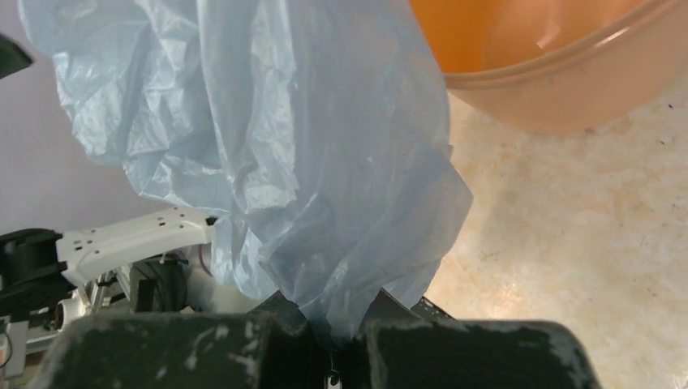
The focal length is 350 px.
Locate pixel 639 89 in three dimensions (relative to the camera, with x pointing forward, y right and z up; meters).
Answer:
(0.271, 0.231, 0.084)

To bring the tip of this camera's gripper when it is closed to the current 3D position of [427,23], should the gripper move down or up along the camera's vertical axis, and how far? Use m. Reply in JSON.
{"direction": "up", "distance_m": 0.195}

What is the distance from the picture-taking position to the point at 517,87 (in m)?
0.203

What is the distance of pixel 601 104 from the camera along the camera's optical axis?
0.270m

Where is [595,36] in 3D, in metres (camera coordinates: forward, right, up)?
(0.164, 0.119, 0.076)

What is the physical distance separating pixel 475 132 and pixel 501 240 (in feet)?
0.450

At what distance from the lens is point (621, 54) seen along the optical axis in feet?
0.611

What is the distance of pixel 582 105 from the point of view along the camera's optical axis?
260mm

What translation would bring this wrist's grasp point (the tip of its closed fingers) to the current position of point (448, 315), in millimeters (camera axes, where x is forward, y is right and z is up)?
(306, 139, -134)

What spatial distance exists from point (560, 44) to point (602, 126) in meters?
0.105

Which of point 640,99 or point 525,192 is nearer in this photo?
point 640,99

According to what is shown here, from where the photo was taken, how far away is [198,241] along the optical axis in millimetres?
536

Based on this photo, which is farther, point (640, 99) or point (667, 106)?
point (667, 106)

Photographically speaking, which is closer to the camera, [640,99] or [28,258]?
[640,99]

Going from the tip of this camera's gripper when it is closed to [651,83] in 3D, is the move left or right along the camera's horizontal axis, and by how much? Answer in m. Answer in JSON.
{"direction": "right", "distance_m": 0.244}

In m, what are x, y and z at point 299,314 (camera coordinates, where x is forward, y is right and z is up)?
(0.075, -0.010, -0.025)

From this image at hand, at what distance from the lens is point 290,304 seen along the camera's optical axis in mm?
81

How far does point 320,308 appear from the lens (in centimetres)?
8.0

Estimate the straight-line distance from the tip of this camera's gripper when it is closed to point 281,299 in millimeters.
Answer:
66

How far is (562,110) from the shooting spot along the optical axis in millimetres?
266

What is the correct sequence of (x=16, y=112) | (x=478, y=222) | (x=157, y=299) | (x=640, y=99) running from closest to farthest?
1. (x=640, y=99)
2. (x=478, y=222)
3. (x=16, y=112)
4. (x=157, y=299)

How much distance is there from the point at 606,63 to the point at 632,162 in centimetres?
21.1

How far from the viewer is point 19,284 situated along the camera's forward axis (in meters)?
0.425

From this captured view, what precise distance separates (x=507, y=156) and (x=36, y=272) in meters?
0.600

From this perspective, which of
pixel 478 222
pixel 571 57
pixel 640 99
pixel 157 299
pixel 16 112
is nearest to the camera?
pixel 571 57

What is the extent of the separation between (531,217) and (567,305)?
99 millimetres

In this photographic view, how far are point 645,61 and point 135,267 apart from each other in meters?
1.030
